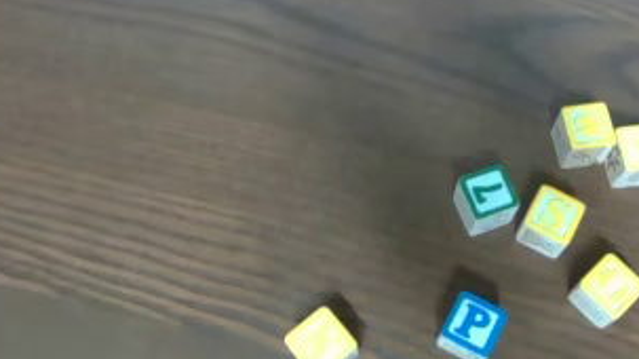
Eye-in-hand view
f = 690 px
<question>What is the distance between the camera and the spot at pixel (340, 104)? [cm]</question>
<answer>The spot at pixel (340, 104) is at a depth of 47.7 cm.</answer>
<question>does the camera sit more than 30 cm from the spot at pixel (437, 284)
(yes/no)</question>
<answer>yes</answer>
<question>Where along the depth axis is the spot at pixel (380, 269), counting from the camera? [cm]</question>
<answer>The spot at pixel (380, 269) sits 42.8 cm from the camera.</answer>
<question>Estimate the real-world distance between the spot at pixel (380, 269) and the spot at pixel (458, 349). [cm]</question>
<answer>A straight line from the spot at pixel (380, 269) to the spot at pixel (458, 349) would be 7.3 cm long.</answer>
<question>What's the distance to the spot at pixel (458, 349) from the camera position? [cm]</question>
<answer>The spot at pixel (458, 349) sits 38.3 cm from the camera.</answer>
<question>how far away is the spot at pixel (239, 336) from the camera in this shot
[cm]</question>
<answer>The distance between the lens and the spot at pixel (239, 336) is 41.8 cm.</answer>
